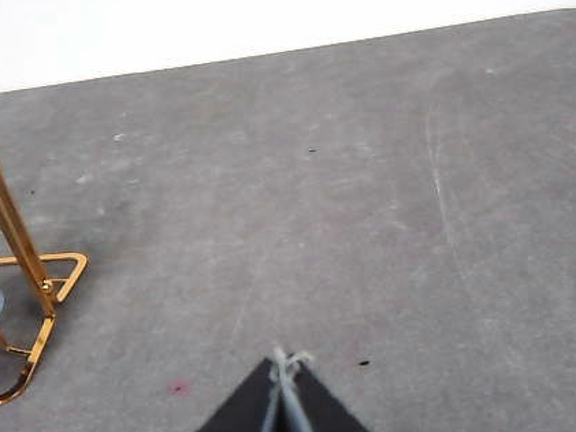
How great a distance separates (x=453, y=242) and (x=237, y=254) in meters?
0.13

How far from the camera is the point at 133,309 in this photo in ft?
1.14

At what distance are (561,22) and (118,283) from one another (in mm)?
592

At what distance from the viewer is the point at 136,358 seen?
1.023 ft

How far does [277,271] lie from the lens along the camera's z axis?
1.188ft

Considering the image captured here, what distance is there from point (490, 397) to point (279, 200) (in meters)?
0.21

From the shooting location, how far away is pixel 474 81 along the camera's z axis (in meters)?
0.58

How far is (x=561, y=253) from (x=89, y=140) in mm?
416

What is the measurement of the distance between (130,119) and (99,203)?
0.17 meters

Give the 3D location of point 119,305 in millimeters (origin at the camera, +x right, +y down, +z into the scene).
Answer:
(-97, 52, 352)

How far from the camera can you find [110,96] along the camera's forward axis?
67.5cm

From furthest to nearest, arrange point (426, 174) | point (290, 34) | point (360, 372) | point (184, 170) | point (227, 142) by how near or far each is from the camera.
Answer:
point (290, 34)
point (227, 142)
point (184, 170)
point (426, 174)
point (360, 372)

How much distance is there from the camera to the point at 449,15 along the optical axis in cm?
74.3

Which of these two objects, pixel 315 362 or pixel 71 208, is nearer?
pixel 315 362

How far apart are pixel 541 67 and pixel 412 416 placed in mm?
445

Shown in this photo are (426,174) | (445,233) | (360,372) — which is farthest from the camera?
(426,174)

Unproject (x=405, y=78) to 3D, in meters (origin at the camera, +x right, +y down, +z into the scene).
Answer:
(0.115, -0.134, 0.614)

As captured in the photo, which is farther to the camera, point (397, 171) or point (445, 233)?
point (397, 171)

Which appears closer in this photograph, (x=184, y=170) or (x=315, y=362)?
(x=315, y=362)

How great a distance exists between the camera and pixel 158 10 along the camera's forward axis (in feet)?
2.33

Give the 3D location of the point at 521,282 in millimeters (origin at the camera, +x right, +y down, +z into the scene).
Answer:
(125, 36, 329)

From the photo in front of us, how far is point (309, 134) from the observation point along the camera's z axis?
0.53 metres

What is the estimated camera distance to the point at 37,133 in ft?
1.98
